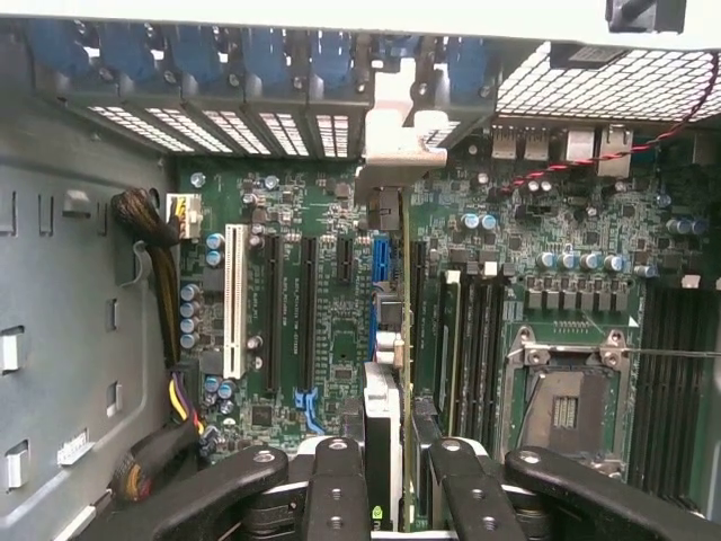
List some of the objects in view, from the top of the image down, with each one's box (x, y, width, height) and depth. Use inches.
- green computer motherboard: [178, 136, 543, 346]; 10.3 in
- black cable bundle: [110, 188, 70, 179]; 7.2 in
- black cable bundle: [110, 419, 88, 83]; 7.6 in

